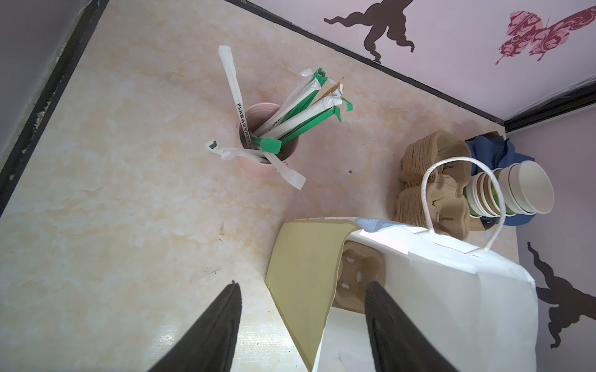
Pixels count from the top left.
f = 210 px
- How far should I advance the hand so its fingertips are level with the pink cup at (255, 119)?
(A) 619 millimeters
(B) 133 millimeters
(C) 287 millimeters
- C
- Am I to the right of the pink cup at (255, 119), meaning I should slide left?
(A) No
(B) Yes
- B
